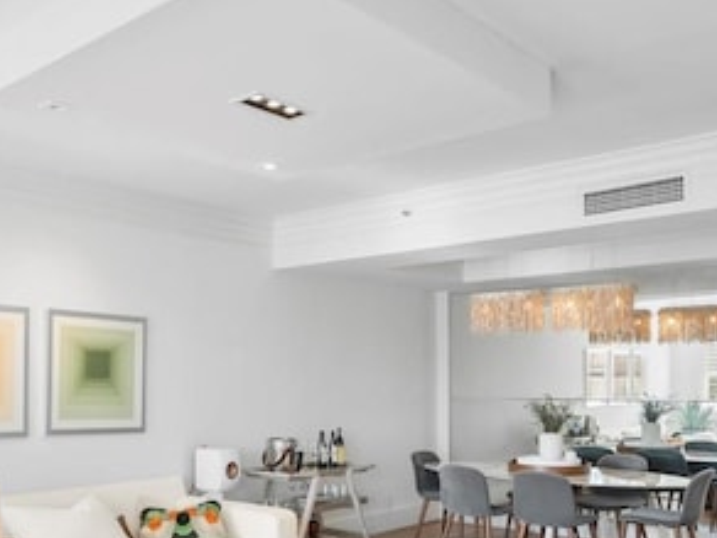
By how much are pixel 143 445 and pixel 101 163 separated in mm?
1930

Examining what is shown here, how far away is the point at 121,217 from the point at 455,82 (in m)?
2.97

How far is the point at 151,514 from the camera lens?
4.67 metres

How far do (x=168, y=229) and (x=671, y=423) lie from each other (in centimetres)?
692

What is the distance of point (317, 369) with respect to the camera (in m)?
7.01

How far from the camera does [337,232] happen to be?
6.20m

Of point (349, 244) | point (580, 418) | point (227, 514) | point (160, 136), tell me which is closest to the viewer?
point (160, 136)

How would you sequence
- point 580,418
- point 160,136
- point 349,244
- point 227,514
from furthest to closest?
point 580,418 → point 349,244 → point 227,514 → point 160,136

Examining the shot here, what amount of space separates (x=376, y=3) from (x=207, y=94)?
2.63ft

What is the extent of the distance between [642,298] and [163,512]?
21.6 feet

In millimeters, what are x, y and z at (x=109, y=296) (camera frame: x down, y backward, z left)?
(174, -5321, 1622)

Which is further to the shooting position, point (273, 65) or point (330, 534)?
point (330, 534)

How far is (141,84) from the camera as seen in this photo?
297 centimetres

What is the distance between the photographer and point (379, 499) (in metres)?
7.59

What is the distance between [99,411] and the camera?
515 centimetres

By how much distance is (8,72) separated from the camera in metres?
2.93

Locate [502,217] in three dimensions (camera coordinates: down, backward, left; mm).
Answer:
(-291, -5407, -844)

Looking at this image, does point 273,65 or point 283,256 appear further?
point 283,256

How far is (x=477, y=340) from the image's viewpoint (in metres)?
9.03

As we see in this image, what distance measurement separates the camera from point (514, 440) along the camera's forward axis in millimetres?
9483

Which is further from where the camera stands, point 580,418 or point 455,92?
point 580,418

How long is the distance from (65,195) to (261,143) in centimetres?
190

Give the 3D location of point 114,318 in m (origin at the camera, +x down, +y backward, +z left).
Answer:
(0.32, -5.32, 1.59)
